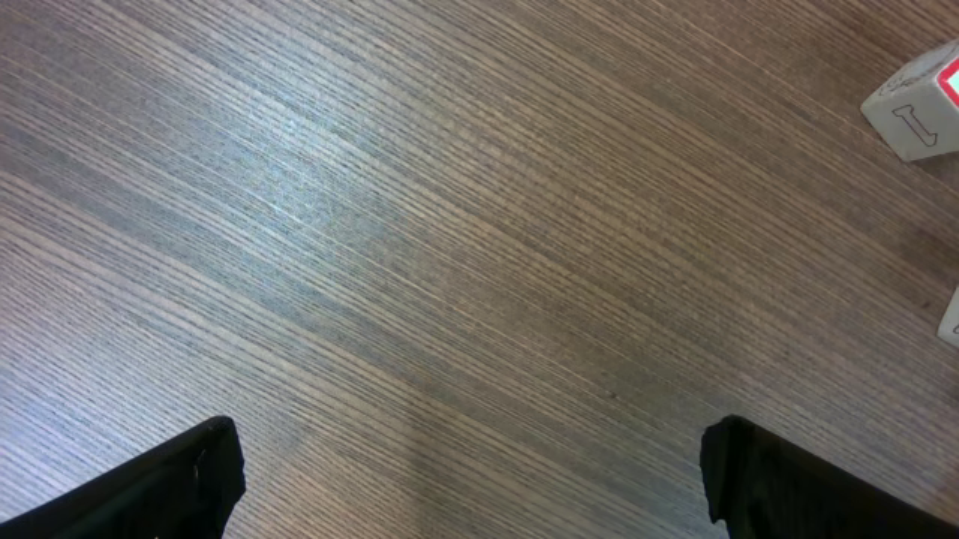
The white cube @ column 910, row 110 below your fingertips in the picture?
No
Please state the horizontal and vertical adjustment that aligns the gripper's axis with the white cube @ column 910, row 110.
Right: 159 millimetres, up: 47 millimetres
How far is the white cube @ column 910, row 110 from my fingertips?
Roughly 202 millimetres
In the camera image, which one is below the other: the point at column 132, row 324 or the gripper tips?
The gripper tips
